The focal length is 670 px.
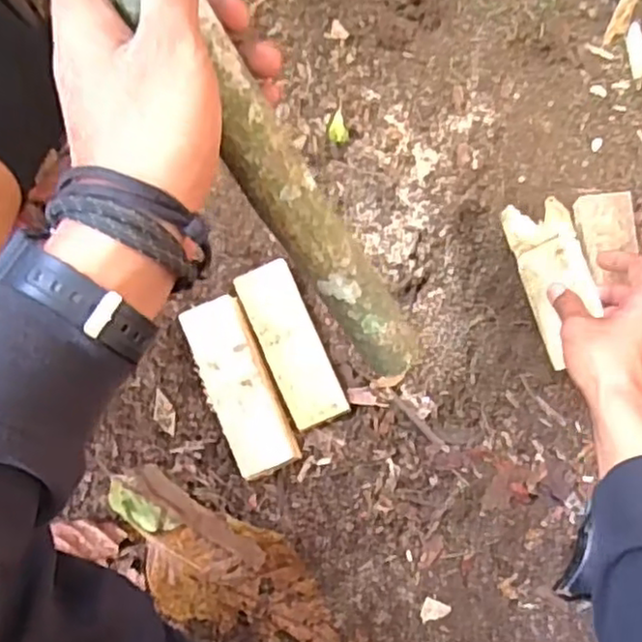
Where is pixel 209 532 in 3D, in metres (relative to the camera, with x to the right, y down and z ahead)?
(-0.096, 0.189, 0.593)

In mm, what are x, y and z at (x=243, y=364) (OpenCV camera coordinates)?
(-64, 43, 613)

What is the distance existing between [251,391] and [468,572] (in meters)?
0.255

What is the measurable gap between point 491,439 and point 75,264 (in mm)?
430

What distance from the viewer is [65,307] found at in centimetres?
28.1

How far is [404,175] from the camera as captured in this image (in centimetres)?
66.3

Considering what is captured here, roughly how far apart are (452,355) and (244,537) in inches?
9.79

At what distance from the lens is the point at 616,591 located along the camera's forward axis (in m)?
0.394

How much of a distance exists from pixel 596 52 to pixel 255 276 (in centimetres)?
38.4

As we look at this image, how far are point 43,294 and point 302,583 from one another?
39.9cm

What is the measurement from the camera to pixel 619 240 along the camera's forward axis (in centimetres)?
61.0

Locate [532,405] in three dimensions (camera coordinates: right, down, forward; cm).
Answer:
(20.1, 8.1, 61.2)

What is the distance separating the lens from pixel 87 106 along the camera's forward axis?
0.304 m

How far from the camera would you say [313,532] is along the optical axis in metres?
0.601

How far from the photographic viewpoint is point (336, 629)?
1.887ft

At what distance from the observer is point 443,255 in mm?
637

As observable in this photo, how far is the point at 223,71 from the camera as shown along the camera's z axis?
0.349m

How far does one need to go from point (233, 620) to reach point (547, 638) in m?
0.282
